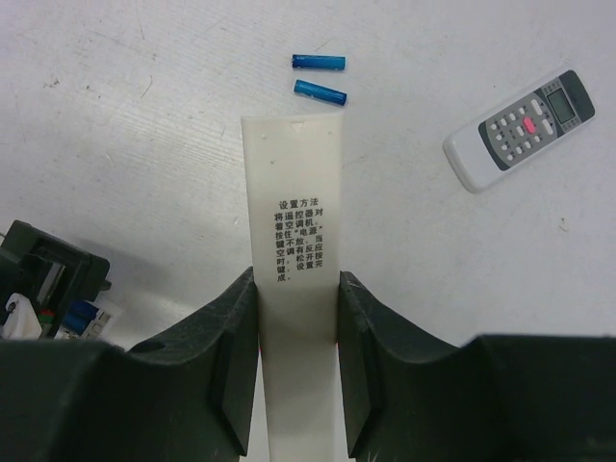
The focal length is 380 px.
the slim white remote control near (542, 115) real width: 51 mm.
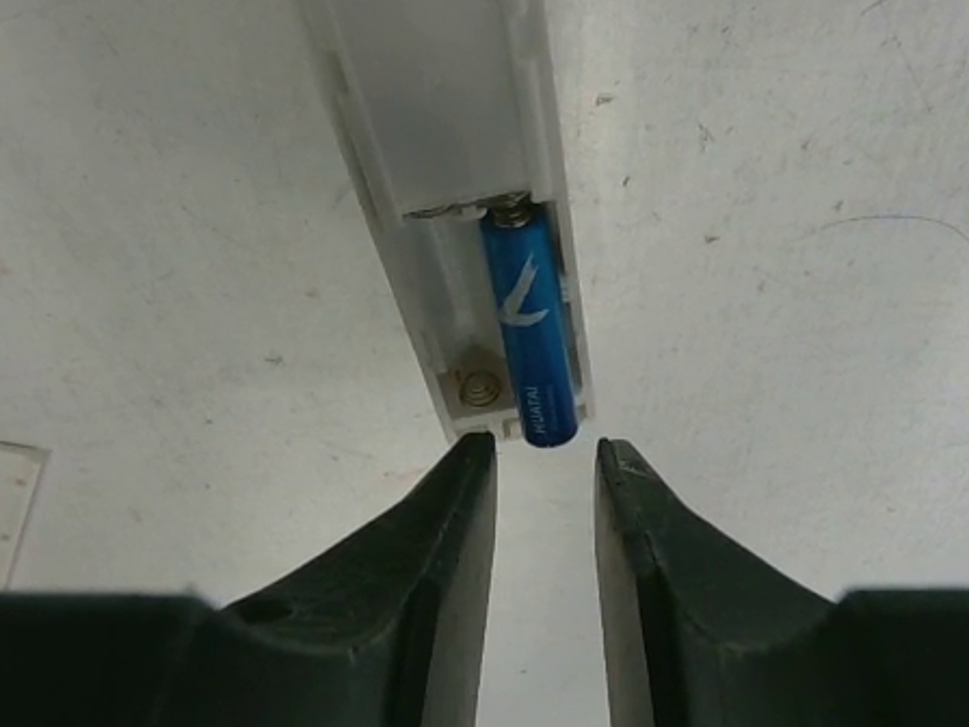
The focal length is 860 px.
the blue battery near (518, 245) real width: 10 mm.
